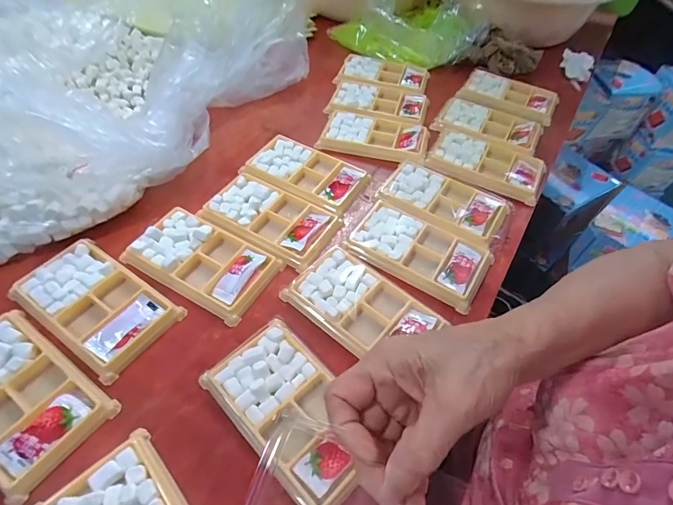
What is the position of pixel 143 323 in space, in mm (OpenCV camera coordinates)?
(-162, 60, 332)

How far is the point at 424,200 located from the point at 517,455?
0.857 feet

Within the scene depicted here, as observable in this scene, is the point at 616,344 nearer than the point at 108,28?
Yes

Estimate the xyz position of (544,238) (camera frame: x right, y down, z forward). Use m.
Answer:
(0.402, -0.028, 0.766)

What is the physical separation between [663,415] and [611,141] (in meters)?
1.055

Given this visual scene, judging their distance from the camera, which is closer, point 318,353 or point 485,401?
point 485,401

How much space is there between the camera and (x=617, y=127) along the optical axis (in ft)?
3.262

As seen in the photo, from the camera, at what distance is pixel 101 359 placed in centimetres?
31.2

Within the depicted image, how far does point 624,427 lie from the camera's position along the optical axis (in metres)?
0.260

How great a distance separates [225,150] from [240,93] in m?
0.111

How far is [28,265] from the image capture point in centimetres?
37.3

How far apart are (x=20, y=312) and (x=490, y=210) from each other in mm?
458

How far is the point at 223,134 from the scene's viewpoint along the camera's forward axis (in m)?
0.500

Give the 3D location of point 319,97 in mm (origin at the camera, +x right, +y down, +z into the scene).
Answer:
(-25, -227, 579)

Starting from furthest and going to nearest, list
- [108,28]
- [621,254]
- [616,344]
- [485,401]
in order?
1. [108,28]
2. [621,254]
3. [616,344]
4. [485,401]

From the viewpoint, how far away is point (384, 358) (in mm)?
219

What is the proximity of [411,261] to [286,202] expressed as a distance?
151mm

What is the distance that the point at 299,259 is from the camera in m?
0.386

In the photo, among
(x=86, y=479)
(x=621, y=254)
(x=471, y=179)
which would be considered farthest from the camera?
(x=471, y=179)

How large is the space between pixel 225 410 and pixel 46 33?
1.682 ft

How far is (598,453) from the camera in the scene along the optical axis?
275 mm

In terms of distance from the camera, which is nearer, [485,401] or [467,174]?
[485,401]

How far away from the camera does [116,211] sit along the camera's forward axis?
40.1 centimetres
